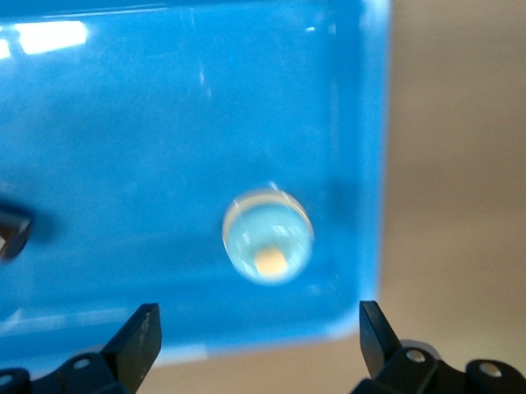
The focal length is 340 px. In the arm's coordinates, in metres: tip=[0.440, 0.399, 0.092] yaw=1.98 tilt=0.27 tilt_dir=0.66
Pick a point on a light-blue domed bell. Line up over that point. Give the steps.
Light-blue domed bell: at (266, 237)
Spot straight below the gripper: (257, 245)
Gap right in the image ≈ 0.006 m
Gap up in the image ≈ 0.005 m
Image right, in the arm's axes = (cos(yaw), sin(yaw)) = (cos(1.98), sin(1.98)) = (-0.398, 0.917)
Image up, in the arm's axes = (-sin(yaw), cos(yaw)) = (-0.917, -0.398)
Move = gap right × image right + gap up × image up = 0.006 × (-0.398, 0.917) + 0.005 × (-0.917, -0.398) = (-0.007, 0.004) m
Goal = tip + move = (0.440, 0.399) + (-0.007, 0.004) = (0.433, 0.403) m
Distance to move = √((-0.007)² + 0.004²) = 0.008 m
Lined up to begin with (within 0.02 m)? 0.008 < 0.02, so yes
